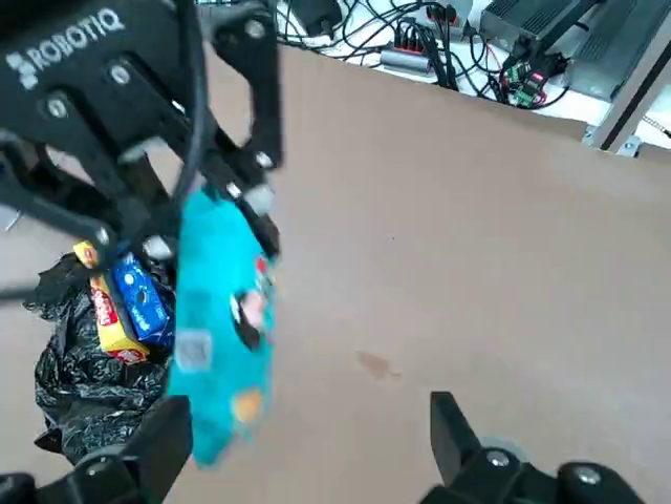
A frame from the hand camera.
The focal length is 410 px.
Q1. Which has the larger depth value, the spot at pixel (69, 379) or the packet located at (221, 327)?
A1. The spot at pixel (69, 379).

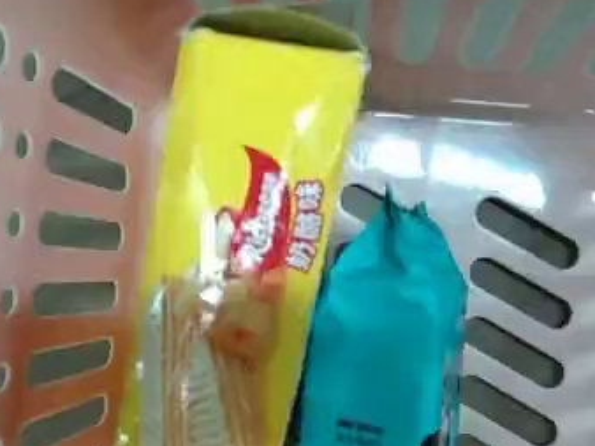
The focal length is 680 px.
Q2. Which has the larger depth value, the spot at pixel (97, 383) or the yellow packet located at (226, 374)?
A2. The spot at pixel (97, 383).

